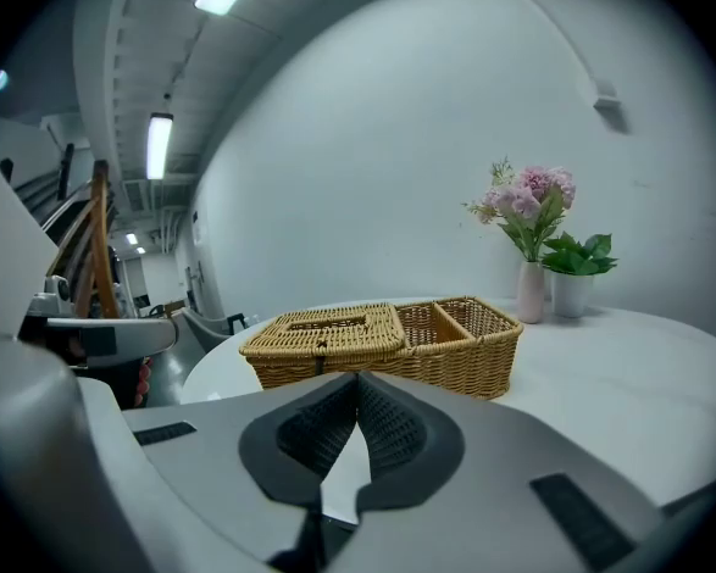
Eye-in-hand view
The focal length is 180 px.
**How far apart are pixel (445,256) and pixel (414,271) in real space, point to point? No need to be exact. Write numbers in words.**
One hundred seventeen millimetres.

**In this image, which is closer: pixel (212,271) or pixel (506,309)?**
Pixel (506,309).

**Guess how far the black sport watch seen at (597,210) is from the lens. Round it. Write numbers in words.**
Not in the image.

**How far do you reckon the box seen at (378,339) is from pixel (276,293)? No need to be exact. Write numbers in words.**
One thousand one hundred forty-five millimetres.

